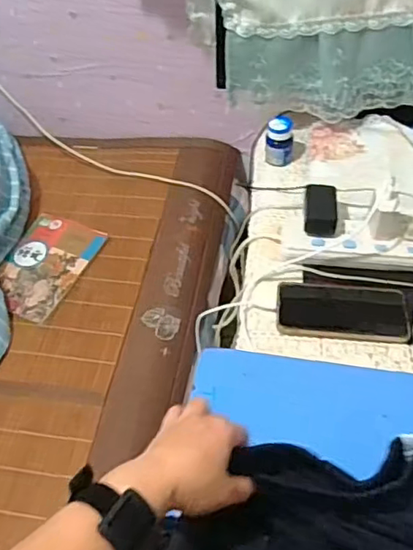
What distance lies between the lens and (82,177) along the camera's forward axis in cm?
136.2

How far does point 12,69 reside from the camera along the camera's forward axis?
132.8 centimetres

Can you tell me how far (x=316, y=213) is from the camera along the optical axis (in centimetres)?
77.4

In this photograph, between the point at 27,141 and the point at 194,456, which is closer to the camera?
the point at 194,456

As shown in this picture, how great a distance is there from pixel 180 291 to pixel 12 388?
0.365m

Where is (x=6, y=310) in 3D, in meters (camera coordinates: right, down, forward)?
(-0.385, 0.068, 1.085)

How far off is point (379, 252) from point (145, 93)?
83.8 centimetres

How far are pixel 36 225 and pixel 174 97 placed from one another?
0.456 meters

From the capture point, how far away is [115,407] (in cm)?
99.6

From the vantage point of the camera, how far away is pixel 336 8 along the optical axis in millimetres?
776

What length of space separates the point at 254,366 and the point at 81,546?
0.342 m

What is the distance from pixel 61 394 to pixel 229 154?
0.703 meters

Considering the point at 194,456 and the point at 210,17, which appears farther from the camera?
the point at 210,17

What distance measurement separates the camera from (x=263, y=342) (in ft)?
2.333

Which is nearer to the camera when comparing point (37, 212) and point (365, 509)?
point (365, 509)

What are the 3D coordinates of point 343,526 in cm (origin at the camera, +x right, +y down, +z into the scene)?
(11.5, 21.0, 49.3)

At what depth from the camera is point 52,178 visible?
53.55 inches

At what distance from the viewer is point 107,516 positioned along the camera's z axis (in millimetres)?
374

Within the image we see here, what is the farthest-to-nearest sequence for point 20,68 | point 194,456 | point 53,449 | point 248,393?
point 20,68
point 53,449
point 248,393
point 194,456

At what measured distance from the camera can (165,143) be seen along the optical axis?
55.02 inches

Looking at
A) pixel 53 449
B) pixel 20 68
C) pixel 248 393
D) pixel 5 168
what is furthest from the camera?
pixel 20 68

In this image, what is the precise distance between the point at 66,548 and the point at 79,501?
3.8cm

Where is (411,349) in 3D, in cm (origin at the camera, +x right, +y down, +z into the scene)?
(24.6, 8.9, 69.4)
